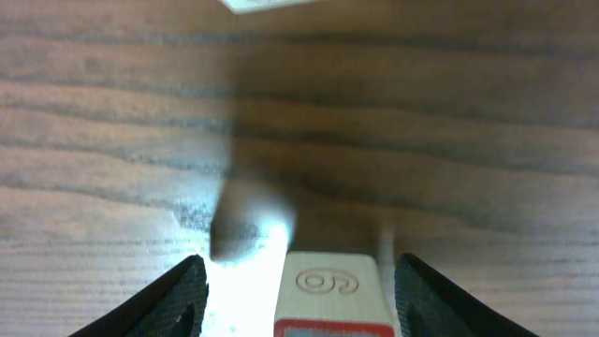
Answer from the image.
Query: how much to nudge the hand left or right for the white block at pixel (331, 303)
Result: right: 0.4 inches
